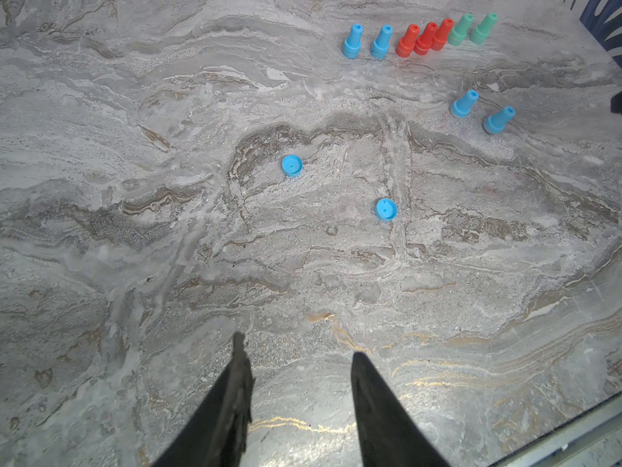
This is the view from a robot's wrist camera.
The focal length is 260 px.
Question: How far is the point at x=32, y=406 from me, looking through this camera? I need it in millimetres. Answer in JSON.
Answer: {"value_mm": 223}

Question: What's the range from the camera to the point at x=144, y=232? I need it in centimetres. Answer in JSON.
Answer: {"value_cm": 27.8}

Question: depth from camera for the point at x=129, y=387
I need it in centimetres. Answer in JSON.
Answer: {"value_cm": 23.7}

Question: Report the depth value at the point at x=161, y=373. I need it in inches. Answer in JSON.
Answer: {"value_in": 9.6}

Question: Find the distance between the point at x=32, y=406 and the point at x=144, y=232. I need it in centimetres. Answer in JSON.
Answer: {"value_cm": 16.1}

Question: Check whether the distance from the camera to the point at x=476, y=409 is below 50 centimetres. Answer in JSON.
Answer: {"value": true}

